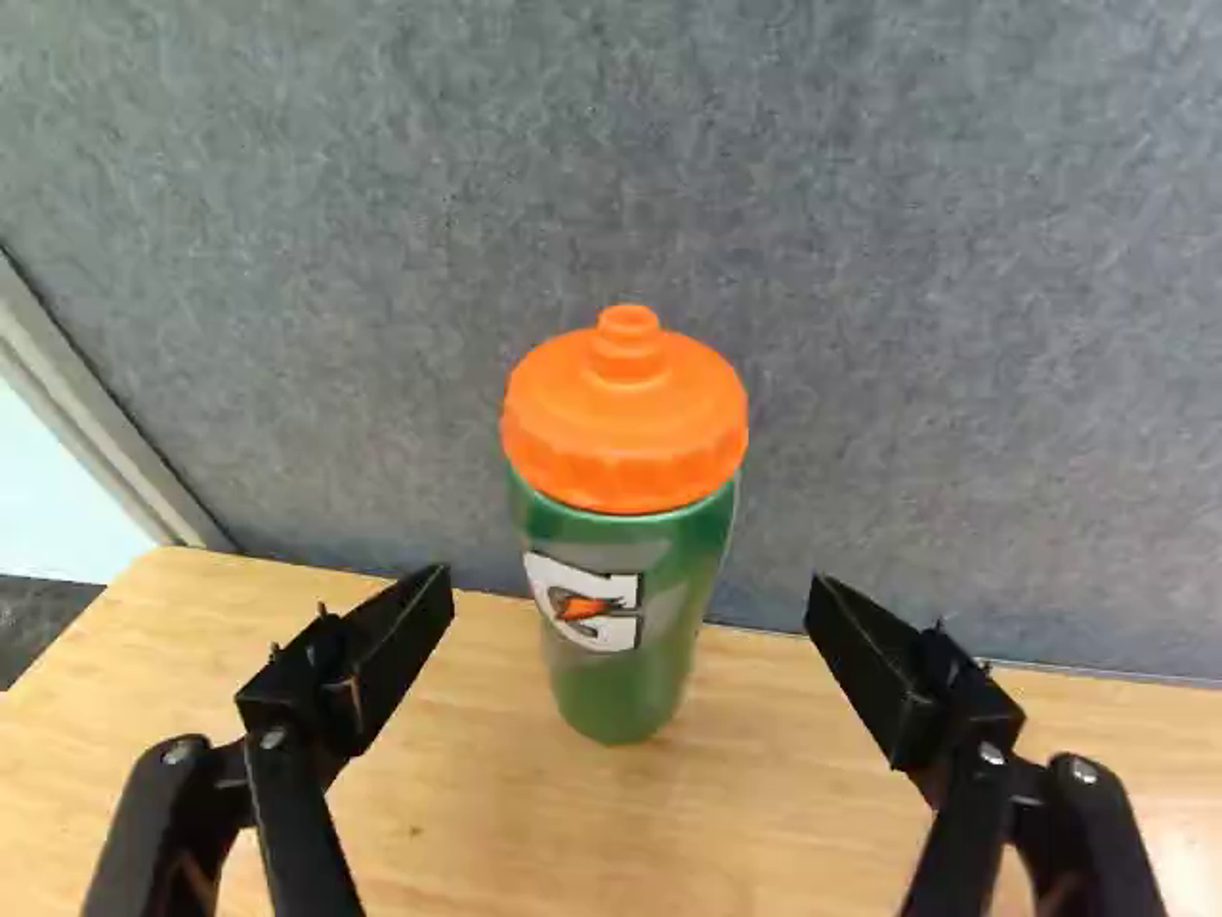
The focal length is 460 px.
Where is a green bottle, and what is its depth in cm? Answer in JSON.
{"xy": [650, 660], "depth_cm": 17.1}
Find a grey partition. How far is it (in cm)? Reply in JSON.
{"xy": [915, 287], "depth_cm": 16.7}
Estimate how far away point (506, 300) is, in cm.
19.2
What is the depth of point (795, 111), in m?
0.14
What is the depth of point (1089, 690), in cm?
26.7
